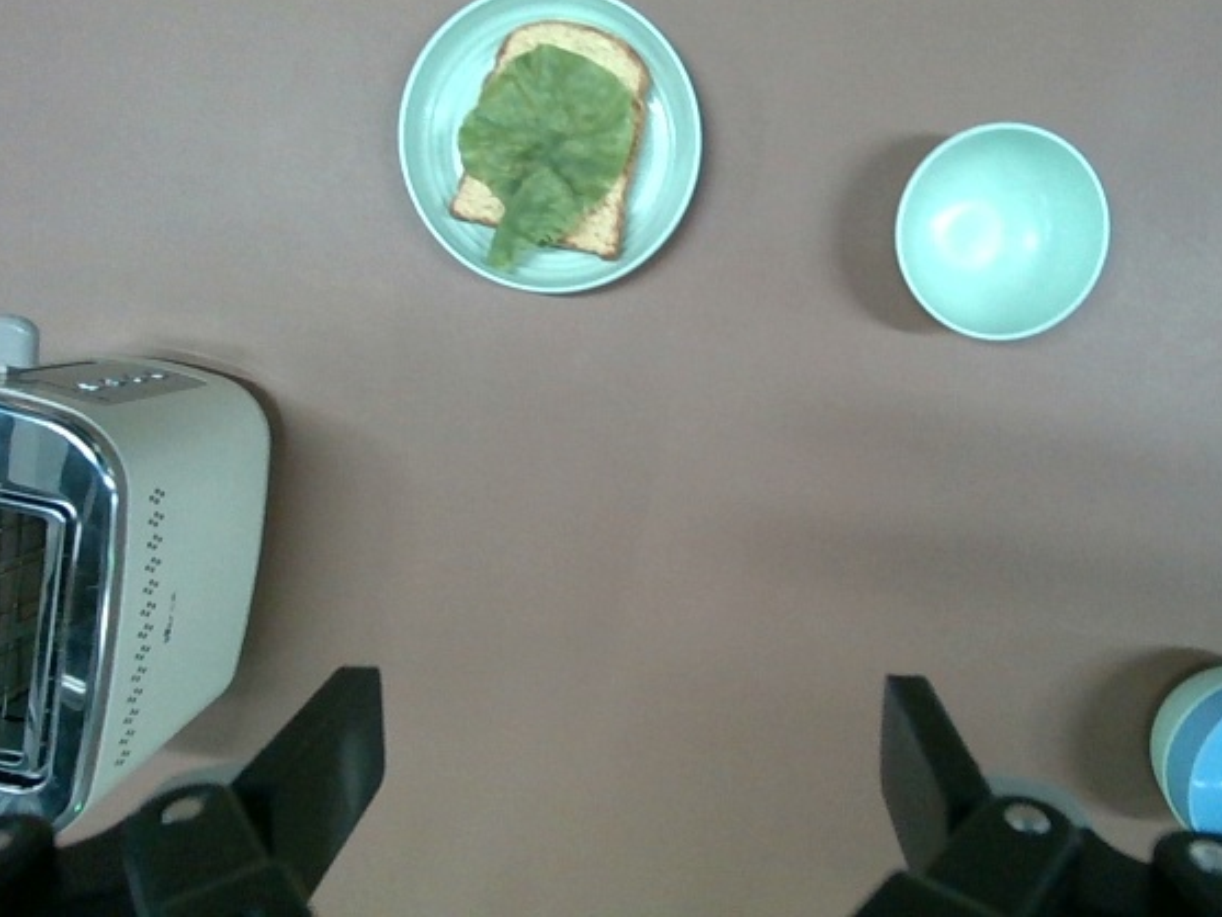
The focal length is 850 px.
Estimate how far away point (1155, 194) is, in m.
0.585
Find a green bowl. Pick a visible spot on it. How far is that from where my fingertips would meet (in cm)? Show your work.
Where the fingertips would meet: at (633, 721), depth ≈ 16.4 cm
Green bowl: at (1003, 209), depth ≈ 57.2 cm
Forward = object depth - fingertip depth = 57.2 - 16.4 = 40.8 cm
Right of the fingertips ≈ 22.4 cm
Down from the fingertips ≈ -19.1 cm
Total distance = √(forward² + right² + down²) = √(40.8² + 22.4² + (-19.1)²) = 50.3 cm
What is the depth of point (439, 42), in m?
0.557
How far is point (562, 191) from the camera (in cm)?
54.8
